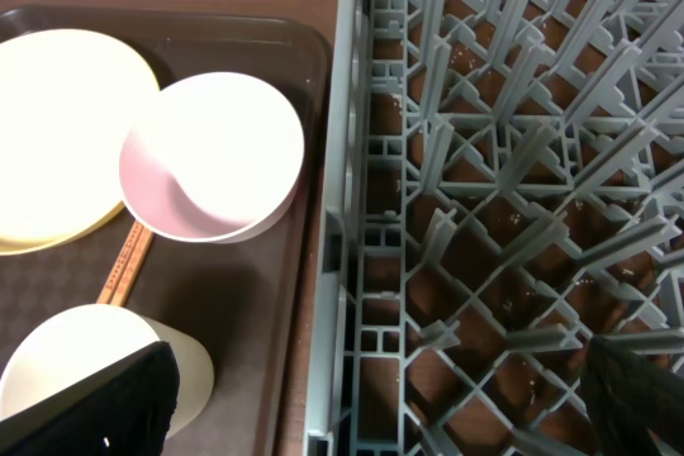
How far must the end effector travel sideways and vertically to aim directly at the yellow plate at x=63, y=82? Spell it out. Ten inches to the left / two inches up.
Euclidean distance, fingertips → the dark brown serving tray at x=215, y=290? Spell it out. Eight inches.
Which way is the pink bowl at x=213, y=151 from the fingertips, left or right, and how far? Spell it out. Five inches to the left.
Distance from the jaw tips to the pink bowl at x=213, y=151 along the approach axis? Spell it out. Nine inches.
